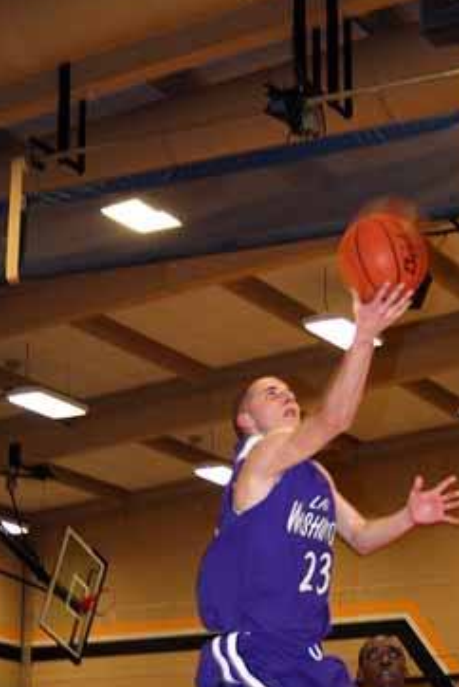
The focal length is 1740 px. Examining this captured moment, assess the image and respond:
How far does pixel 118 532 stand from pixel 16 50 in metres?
16.0

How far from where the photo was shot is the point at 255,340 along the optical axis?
22783 millimetres

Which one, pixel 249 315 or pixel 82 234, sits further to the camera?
pixel 249 315

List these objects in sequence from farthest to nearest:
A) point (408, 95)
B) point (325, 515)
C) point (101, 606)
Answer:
1. point (101, 606)
2. point (408, 95)
3. point (325, 515)

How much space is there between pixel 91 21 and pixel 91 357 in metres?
9.54

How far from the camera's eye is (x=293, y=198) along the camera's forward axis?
418 inches

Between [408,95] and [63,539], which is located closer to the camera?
[408,95]

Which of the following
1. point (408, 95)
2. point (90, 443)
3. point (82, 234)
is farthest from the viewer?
point (90, 443)

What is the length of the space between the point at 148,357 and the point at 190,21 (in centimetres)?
963

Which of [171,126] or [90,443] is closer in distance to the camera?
[171,126]

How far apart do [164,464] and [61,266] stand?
16.4m

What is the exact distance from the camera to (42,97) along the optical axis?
16153 millimetres

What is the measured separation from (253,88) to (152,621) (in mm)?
14039

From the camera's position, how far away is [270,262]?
1795 centimetres

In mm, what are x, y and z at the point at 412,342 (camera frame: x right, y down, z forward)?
(2361, -13, 22449)

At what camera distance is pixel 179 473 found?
28096mm

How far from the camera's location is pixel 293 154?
1068 cm

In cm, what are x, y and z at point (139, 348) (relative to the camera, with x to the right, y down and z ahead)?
(-117, 6, 2264)

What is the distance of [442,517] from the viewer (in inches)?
266

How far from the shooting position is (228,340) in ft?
74.4

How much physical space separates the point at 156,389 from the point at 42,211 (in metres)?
13.2

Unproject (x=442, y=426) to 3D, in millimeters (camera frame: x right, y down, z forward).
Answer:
(3301, 1274, 26845)

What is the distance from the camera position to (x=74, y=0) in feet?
45.3
